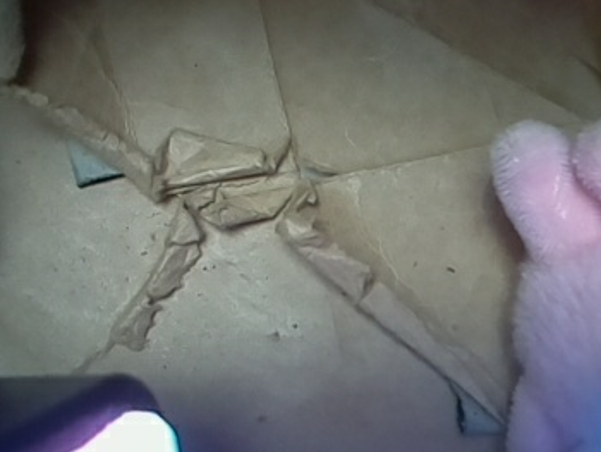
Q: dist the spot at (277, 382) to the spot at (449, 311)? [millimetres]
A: 34 mm
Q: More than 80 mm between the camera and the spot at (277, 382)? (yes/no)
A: yes
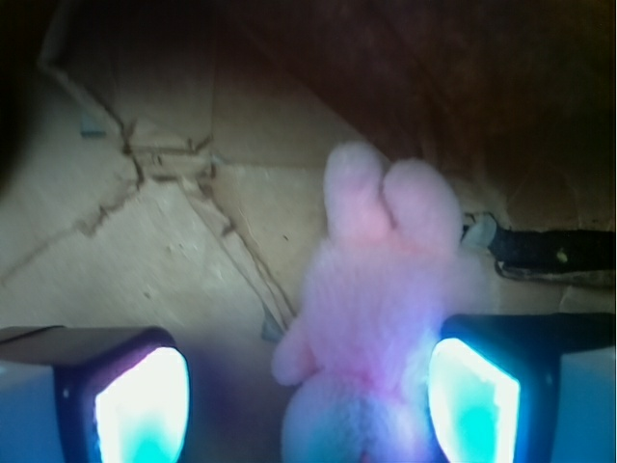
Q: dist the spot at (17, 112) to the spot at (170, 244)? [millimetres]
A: 69 mm
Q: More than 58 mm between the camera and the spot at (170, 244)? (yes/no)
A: yes
